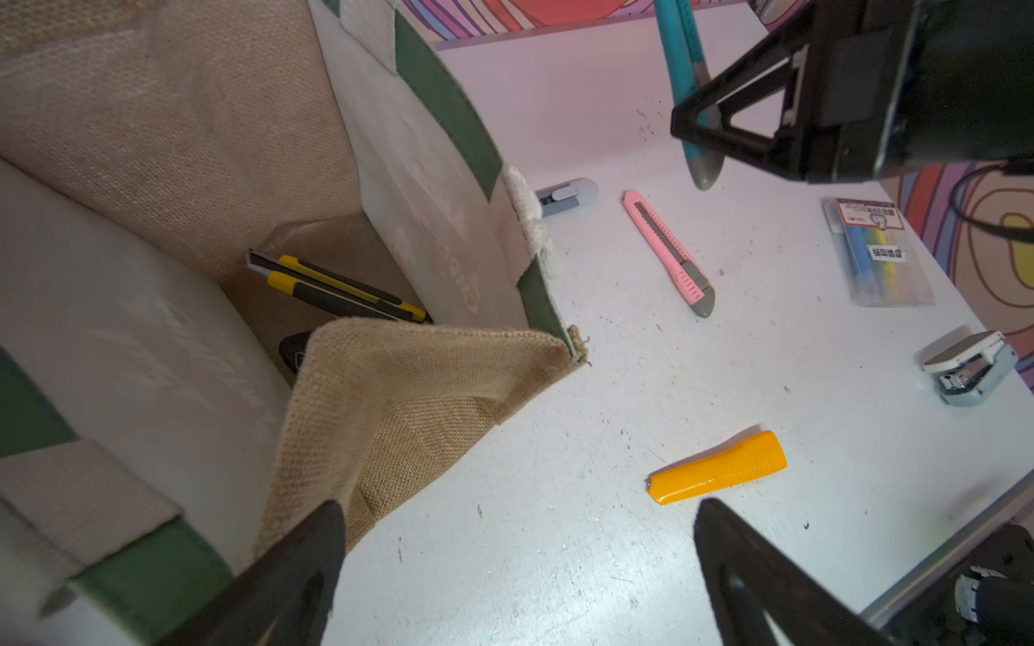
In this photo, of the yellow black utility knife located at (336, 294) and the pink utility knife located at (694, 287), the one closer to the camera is the yellow black utility knife.
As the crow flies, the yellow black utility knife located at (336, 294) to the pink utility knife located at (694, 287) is 352 millimetres.
